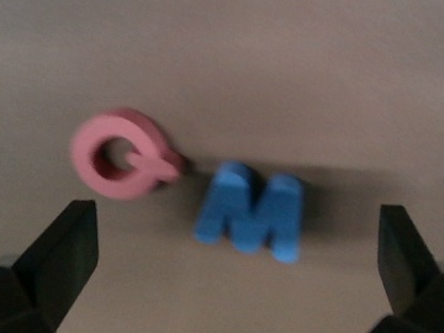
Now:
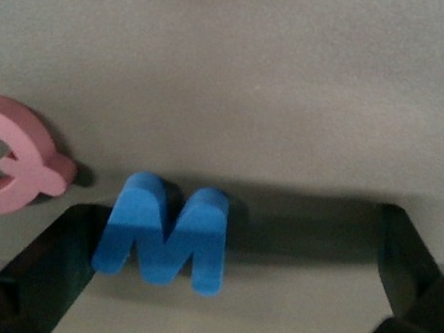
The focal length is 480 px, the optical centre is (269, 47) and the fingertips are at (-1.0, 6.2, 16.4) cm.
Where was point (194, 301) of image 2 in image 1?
[277, 267]
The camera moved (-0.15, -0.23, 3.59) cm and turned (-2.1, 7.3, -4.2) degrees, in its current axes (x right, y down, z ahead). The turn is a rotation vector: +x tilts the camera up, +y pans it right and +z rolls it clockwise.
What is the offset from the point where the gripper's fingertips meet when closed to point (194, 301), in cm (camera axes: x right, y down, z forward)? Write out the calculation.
In image 1: (277, 267)
Lens distortion: small
Corrected for the turn = (277, 267) rotated by (2.1, -7.3, 4.2) degrees = (201, 245)
Shift in y = 245 − 301 = -56 px
Pixels from centre = 245 − 47 = 198 px
Depth = (focal length × move down − pixels from centre × move ahead) / shift = (480 × (-0.23) − 198 × 3.59) / (-56) = (-110.4 − 710.82) / (-56) = -821.22 / (-56) = 14.7 cm
Right of the camera = (x − centre x) × depth / focal length = (194 − 269) × 14.7 / 480 = -2.3 cm
Down from the camera = (y − centre y) × depth / focal length = (301 − 47) × 14.7 / 480 = 7.8 cm
Offset = (right, down, depth) − fingertips = (-2.3, 7.8, 14.7) − (-1.0, 6.2, 16.4) = (-1.3, 1.6, -1.7) cm
Is that point where the fingertips would close? maybe
